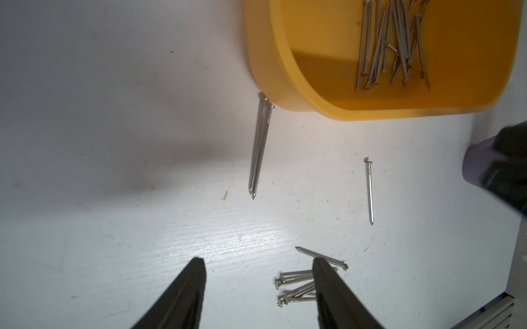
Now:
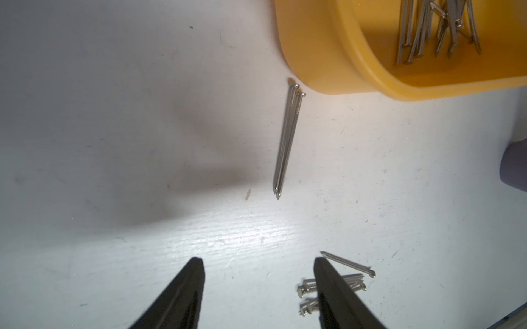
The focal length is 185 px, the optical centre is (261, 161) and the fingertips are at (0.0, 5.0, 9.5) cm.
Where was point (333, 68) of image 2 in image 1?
[288, 93]
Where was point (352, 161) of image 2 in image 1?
[321, 164]
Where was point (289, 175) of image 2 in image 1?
[263, 177]
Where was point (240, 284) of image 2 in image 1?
[220, 277]
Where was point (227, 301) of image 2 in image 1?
[208, 293]
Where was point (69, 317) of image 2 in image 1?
[61, 309]
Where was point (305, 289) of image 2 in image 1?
[281, 281]
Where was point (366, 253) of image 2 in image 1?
[339, 248]
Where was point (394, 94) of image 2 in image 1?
[334, 116]
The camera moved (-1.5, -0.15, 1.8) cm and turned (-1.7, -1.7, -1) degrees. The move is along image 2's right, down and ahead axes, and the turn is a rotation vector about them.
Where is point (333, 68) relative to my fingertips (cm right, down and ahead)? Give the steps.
Match in image 1: (288, 93)
Lens distortion: small
With the camera's turn undone = (288, 93) rotated by (1.7, 1.7, 1) degrees = (295, 87)
Disparity in x = 295 − 333 = -38 px
Pixels from centre = 295 − 261 = 34 px
Depth = (focal length × move right − pixels from centre × move ahead) ÷ disparity = (185 × (-1.5) − 34 × 1.8) ÷ (-38) = (-277.5 − 61.2) ÷ (-38) = -338.7 ÷ (-38) = 8.9 cm
Right of the camera ≈ 3.5 cm
Down from the camera ≈ -4.2 cm
From the fingertips = (right, down, depth) − fingertips = (3.5, -4.2, 8.9) − (0.0, 5.0, 9.5) = (3.5, -9.2, -0.6) cm
Would closing now pinch that exact spot? no
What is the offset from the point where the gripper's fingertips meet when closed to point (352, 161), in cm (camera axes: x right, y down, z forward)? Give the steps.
Match in image 1: (321, 164)
Lens distortion: small
With the camera's turn undone = (321, 164) rotated by (1.7, 1.7, 1) degrees = (327, 160)
Disparity in x = 327 − 352 = -25 px
Pixels from centre = 327 − 261 = 66 px
Depth = (focal length × move right − pixels from centre × move ahead) ÷ disparity = (185 × (-1.5) − 66 × 1.8) ÷ (-25) = (-277.5 − 118.8) ÷ (-25) = -396.3 ÷ (-25) = 15.9 cm
Right of the camera = (x − centre x) × depth ÷ focal length = (352 − 261) × 15.9 ÷ 185 = 7.8 cm
Down from the camera = (y − centre y) × depth ÷ focal length = (161 − 161) × 15.9 ÷ 185 = 0.0 cm
From the fingertips = (right, down, depth) − fingertips = (7.8, 0.0, 15.9) − (0.0, 5.0, 9.5) = (7.8, -5.0, 6.4) cm
Would closing now pinch that exact spot? no
